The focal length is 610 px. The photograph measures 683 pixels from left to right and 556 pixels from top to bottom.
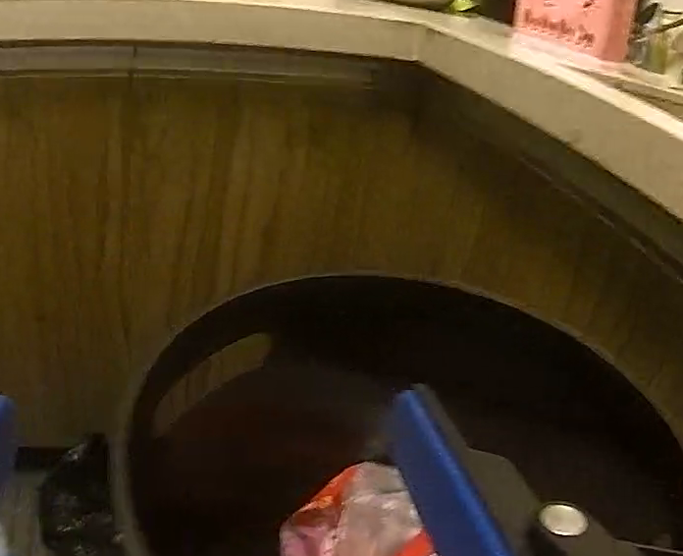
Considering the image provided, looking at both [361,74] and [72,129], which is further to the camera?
[361,74]

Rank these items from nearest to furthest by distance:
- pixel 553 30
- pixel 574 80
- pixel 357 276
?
pixel 357 276
pixel 574 80
pixel 553 30

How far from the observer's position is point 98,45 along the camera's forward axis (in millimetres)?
589

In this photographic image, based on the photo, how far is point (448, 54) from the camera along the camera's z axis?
2.023ft

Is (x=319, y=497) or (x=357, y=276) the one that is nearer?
(x=357, y=276)

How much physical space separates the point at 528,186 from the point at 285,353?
357 millimetres

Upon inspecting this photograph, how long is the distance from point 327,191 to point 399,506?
51.9 cm

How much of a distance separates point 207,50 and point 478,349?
490 millimetres

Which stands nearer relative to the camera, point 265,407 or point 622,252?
point 265,407

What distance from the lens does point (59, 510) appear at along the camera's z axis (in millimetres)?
743

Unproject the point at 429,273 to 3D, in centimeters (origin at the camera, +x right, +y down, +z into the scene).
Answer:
(10.8, -0.5, 73.8)

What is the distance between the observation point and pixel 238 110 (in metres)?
0.68

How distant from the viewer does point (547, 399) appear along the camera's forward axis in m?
0.29

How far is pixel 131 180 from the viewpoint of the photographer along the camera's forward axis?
0.68m

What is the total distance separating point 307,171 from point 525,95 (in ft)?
1.07

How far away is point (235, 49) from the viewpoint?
64.3cm

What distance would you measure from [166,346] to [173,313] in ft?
1.98

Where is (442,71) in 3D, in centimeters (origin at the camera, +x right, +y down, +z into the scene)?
(11.7, -22.1, 63.3)

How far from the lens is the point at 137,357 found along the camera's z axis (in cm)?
81.6

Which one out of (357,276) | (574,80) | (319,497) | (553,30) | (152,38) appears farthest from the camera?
(553,30)

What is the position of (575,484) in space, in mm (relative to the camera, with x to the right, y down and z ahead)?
(119, 100, 272)

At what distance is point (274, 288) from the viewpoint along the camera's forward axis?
26.8 cm

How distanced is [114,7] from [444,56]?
1.179 feet
